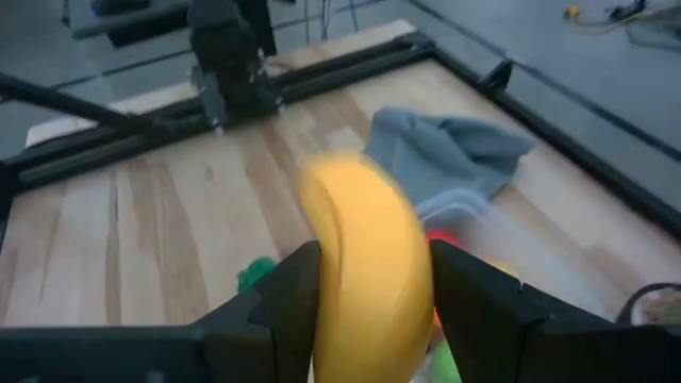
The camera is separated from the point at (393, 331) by 0.087 meters.
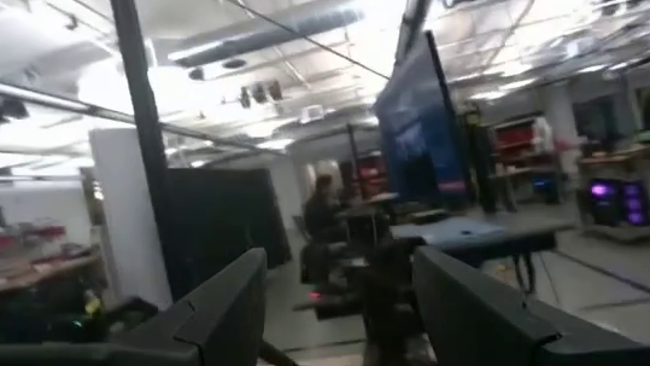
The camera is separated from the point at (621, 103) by 4.801 meters.
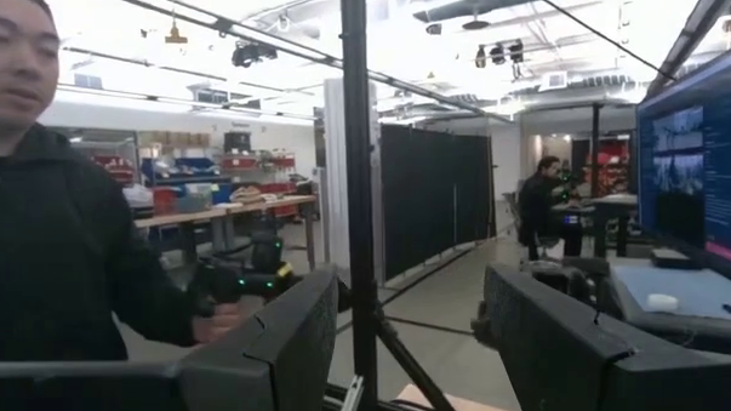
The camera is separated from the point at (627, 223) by 3.198 meters.
